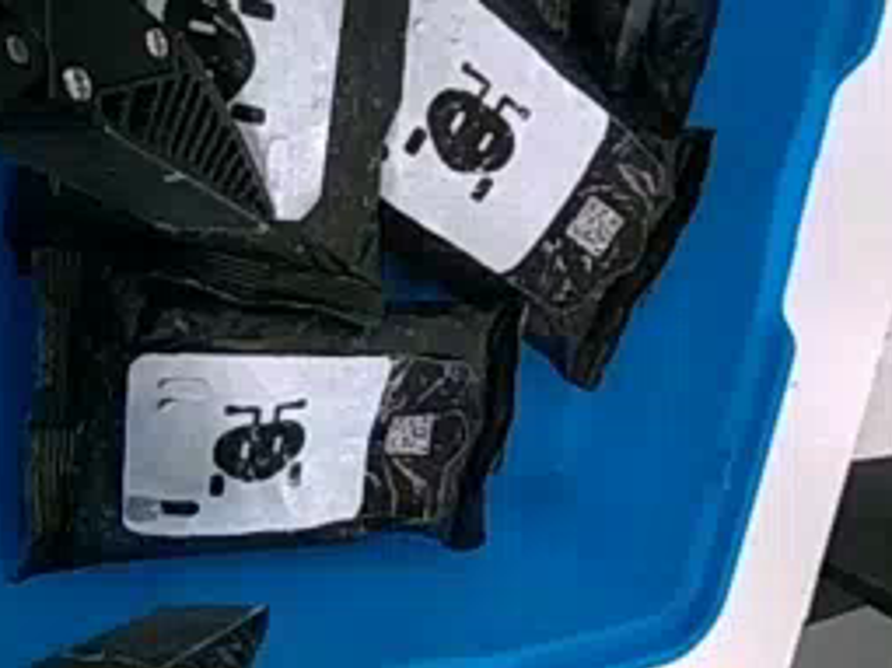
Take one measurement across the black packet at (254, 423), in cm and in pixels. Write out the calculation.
Real size ≈ 12.5 cm
Edge pixels: (33, 413), (505, 435)
Size in the image = √((505 − 33)² + (435 − 413)²) = 473 px
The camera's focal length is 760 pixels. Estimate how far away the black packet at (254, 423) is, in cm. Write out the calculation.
Depth = focal length × real size ÷ size in the image = 760 × 12.5 ÷ 473 = 20.1 cm
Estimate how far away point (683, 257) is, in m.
0.260
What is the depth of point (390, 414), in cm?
22.1
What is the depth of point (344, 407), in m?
0.211
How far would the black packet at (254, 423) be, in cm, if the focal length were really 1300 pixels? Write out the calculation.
Depth = focal length × real size ÷ size in the image = 1300 × 12.5 ÷ 473 = 34.4 cm
